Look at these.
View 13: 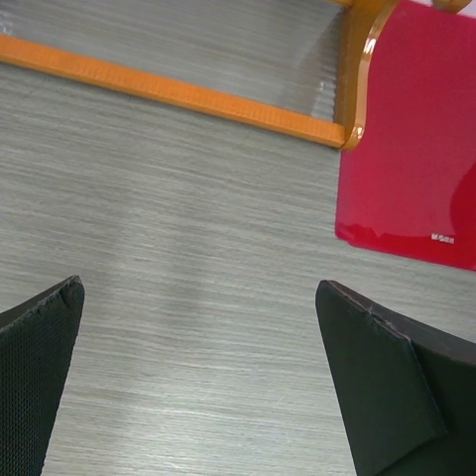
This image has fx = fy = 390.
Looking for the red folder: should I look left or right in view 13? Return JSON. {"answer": "right"}
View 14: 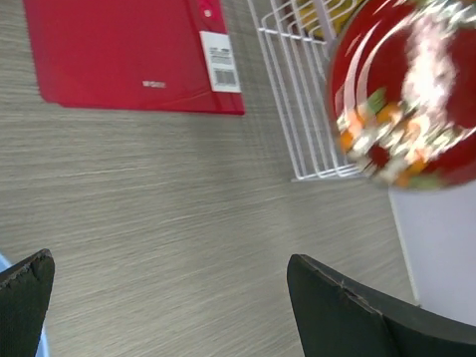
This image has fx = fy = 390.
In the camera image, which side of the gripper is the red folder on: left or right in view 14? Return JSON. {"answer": "left"}
